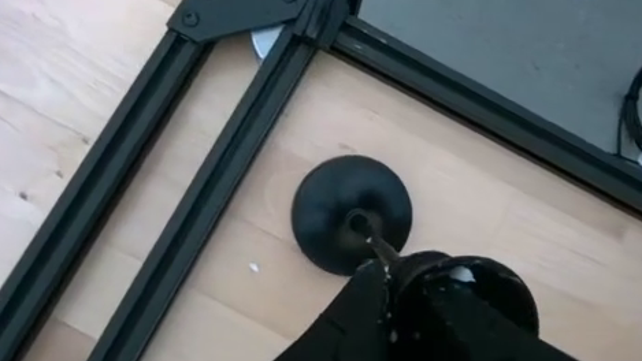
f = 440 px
Is it the surface at (415, 287) or the surface at (278, 66) that's farther from the camera?
=> surface at (278, 66)
Is the surface at (97, 145) in excess of 10 cm from the lens? Yes or no?
=> yes
What's the depth of the surface at (566, 49) in this frame (centimetres)? Number only.
=> 93.6
